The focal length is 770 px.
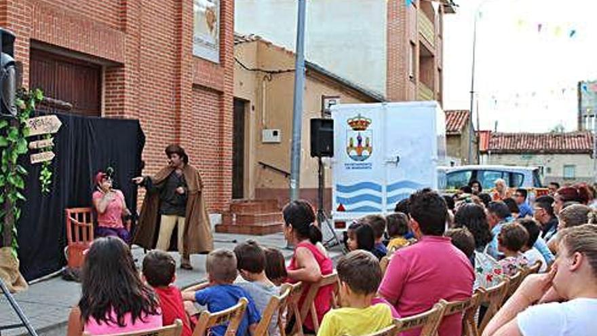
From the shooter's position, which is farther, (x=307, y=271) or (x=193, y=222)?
(x=193, y=222)

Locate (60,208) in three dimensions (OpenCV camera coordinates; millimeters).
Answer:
(-3153, 531, 10164)

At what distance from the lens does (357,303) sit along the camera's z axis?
391 centimetres

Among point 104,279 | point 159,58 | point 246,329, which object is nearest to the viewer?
point 104,279

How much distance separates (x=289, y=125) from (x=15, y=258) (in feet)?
45.4

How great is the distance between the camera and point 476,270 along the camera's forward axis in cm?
579

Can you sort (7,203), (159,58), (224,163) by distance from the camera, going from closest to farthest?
(7,203), (159,58), (224,163)

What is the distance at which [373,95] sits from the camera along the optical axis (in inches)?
1110

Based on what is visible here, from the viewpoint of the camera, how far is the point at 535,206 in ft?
31.0

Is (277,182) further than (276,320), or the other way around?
(277,182)

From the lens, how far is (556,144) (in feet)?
214

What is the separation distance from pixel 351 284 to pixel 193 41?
12770mm

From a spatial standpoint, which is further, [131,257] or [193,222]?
[193,222]

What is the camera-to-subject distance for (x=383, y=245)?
6.92 metres

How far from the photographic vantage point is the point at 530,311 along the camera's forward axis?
8.28ft

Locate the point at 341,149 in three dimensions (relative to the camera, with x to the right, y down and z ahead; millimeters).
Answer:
(850, -361, 15117)

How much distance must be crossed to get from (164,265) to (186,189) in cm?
672

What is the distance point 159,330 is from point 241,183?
17.6 metres

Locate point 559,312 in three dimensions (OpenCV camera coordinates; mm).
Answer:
(847, 469, 2490)

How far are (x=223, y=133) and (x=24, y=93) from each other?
8.51 meters

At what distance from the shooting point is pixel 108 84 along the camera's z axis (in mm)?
13469

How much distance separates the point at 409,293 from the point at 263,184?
17360 millimetres

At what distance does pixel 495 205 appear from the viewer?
25.6 ft
